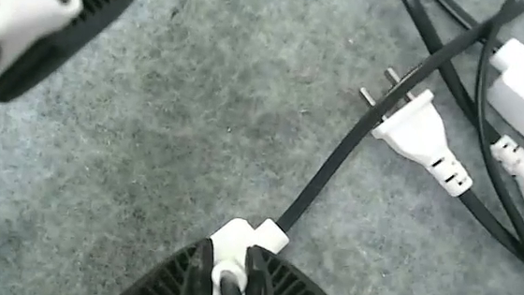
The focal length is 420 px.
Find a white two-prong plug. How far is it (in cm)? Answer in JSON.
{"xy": [413, 131], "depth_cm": 14.8}
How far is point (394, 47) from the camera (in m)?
0.16
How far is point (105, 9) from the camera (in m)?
0.08
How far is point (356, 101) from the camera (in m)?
0.16
